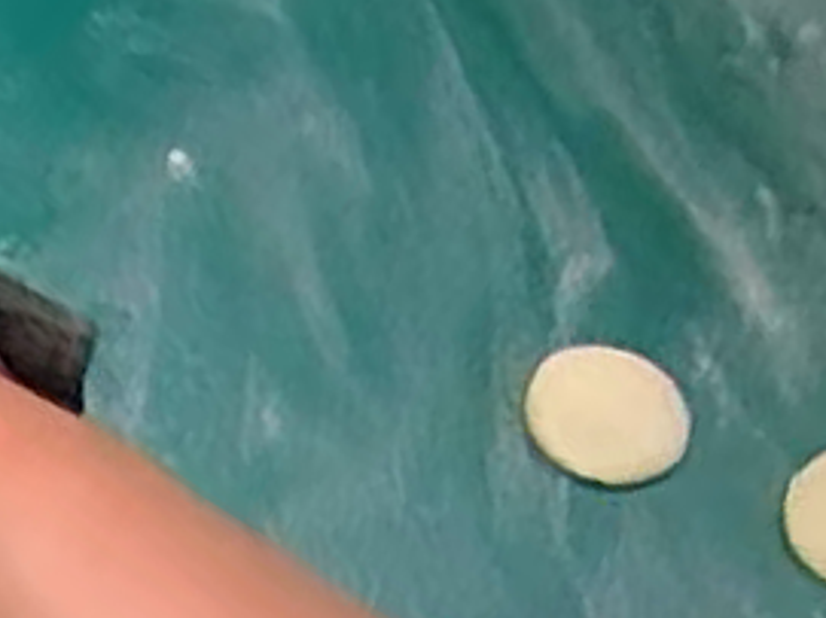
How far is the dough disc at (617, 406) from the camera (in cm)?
32.9
